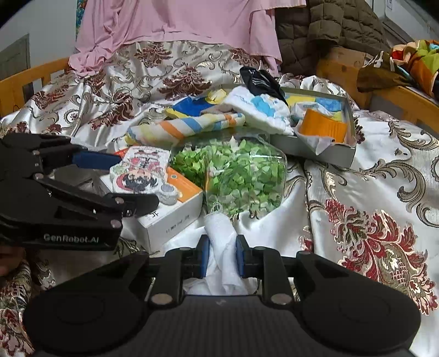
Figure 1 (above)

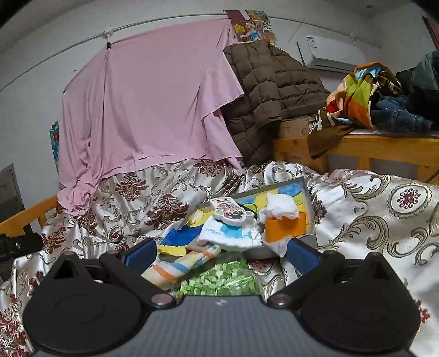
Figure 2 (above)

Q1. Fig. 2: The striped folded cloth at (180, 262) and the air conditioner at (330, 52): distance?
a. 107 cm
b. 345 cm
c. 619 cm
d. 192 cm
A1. d.

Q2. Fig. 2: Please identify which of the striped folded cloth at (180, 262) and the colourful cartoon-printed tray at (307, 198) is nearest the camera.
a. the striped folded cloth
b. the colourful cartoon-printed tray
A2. a.

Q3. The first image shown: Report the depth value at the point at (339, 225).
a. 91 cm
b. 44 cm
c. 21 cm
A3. c.

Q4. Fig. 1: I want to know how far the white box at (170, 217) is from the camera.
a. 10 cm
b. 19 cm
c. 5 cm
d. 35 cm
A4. b.

